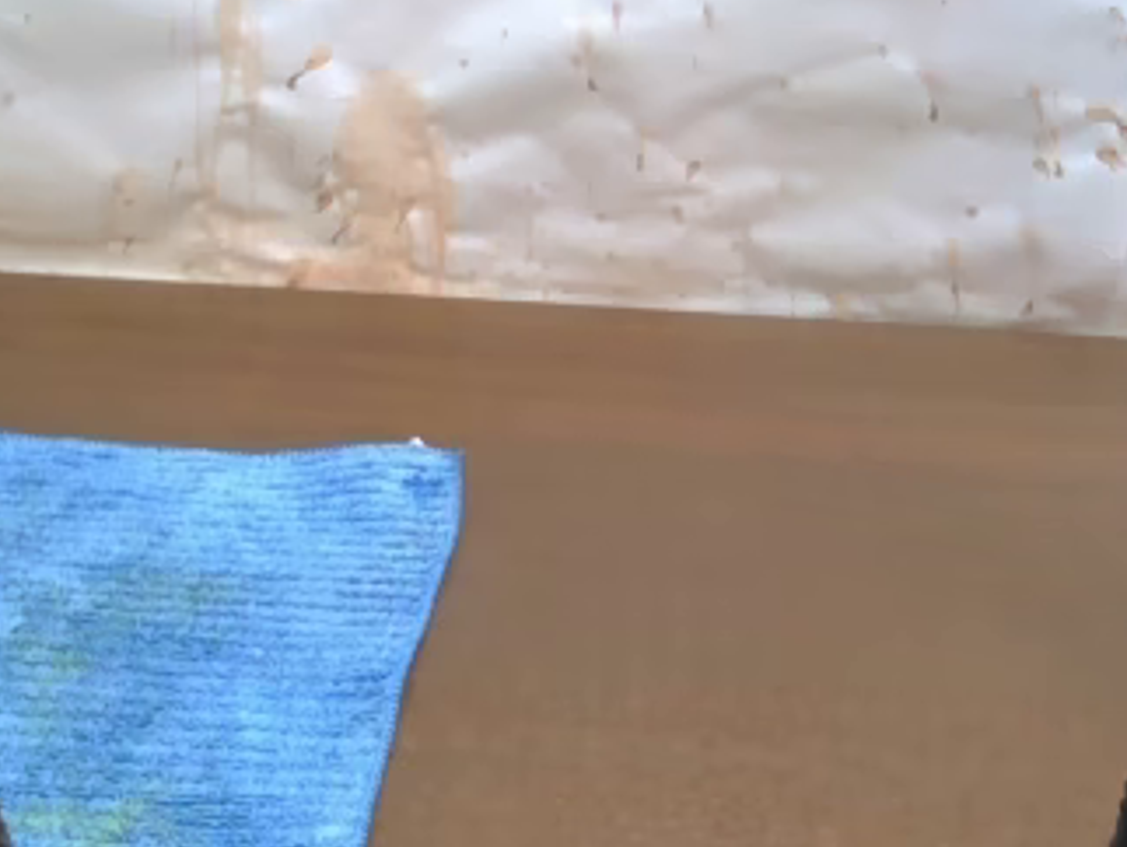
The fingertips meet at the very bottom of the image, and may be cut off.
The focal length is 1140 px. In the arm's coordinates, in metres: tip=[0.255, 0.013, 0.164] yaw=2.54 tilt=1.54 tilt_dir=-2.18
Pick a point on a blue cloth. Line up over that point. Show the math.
Blue cloth: at (85, 617)
Where the gripper would land: below the picture
Gap right in the picture ≈ -0.157 m
Gap up in the picture ≈ 0.226 m
Picture right, in the arm's axes = (cos(yaw), sin(yaw)) = (cos(2.54), sin(2.54)) = (-0.824, 0.566)
Picture up, in the arm's axes = (-sin(yaw), cos(yaw)) = (-0.566, -0.824)
Move = gap right × picture right + gap up × picture up = -0.157 × (-0.824, 0.566) + 0.226 × (-0.566, -0.824) = (0.001, -0.275) m
New position = tip + move = (0.255, 0.013) + (0.001, -0.275) = (0.256, -0.262) m
Distance to move = √(0.001² + (-0.275)²) = 0.275 m
Lined up before moving (within 0.02 m)? 0.275 ≥ 0.02, so no
